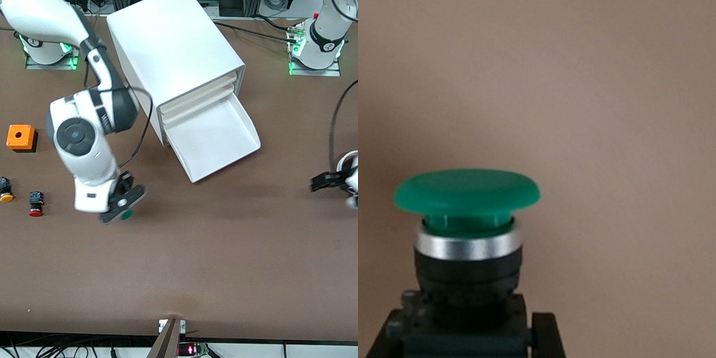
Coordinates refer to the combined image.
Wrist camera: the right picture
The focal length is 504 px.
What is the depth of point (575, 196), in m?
0.330
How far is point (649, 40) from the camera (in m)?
0.325
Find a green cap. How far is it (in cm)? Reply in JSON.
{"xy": [468, 194], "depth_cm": 13.9}
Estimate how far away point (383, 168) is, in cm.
32.2
